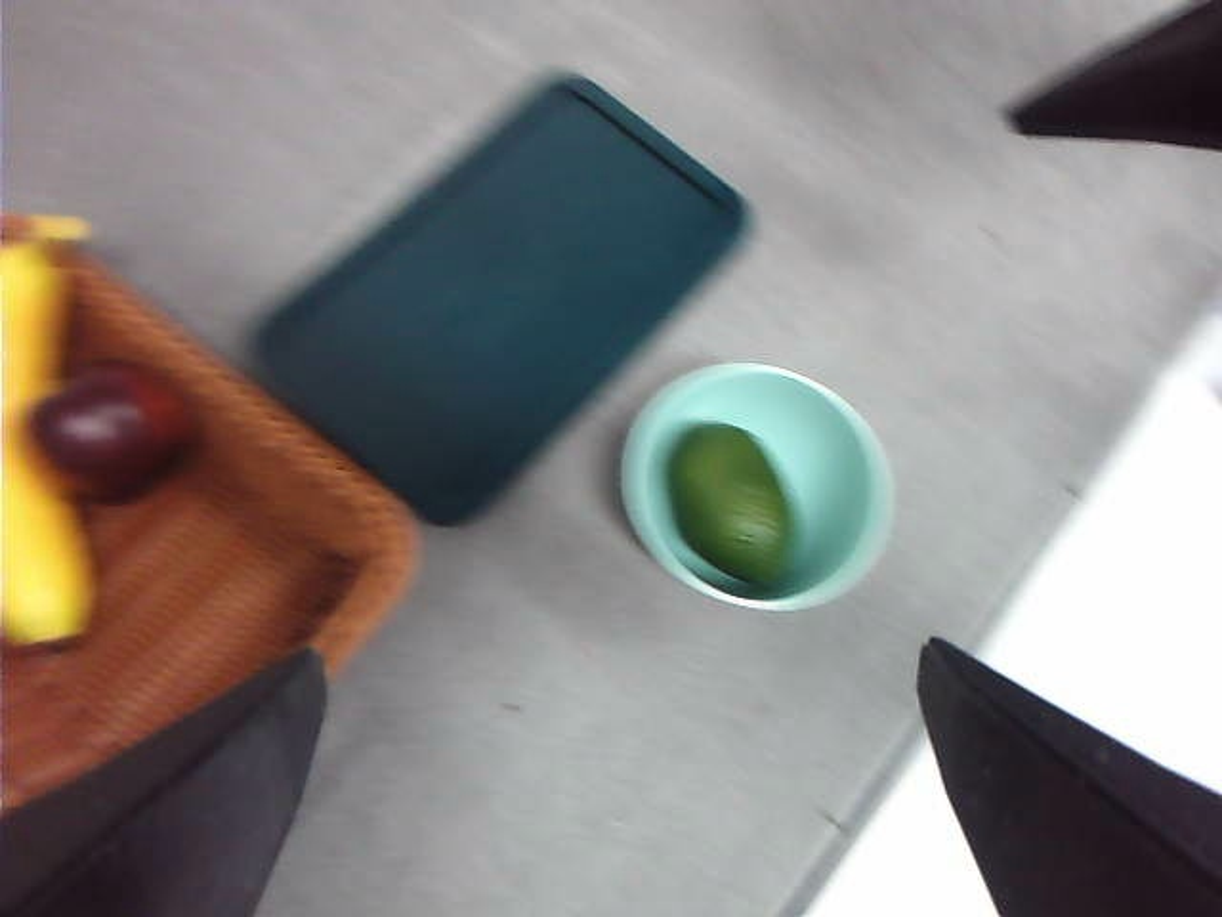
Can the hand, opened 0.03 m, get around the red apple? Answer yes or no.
No
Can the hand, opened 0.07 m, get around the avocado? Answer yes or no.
Yes
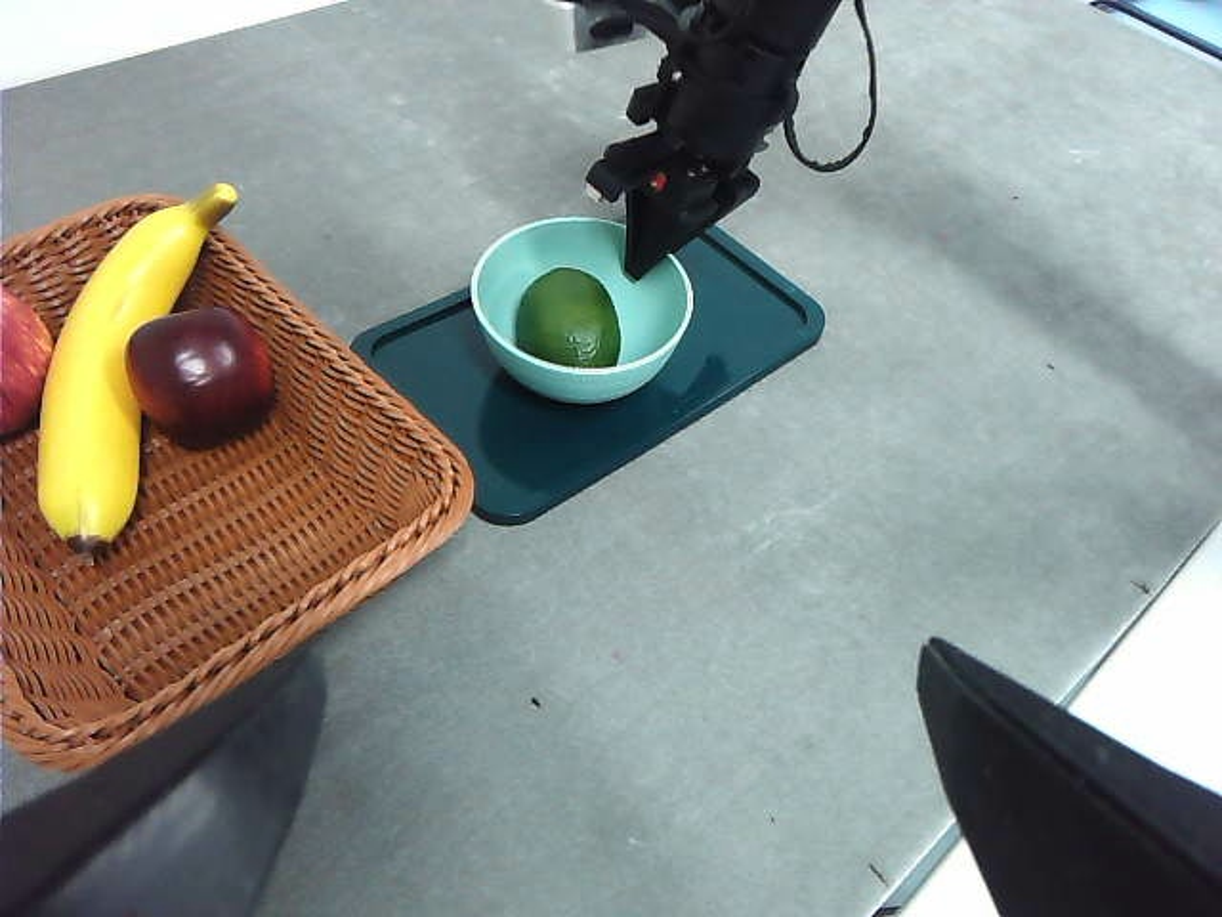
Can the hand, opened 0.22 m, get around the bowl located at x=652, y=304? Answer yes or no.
Yes
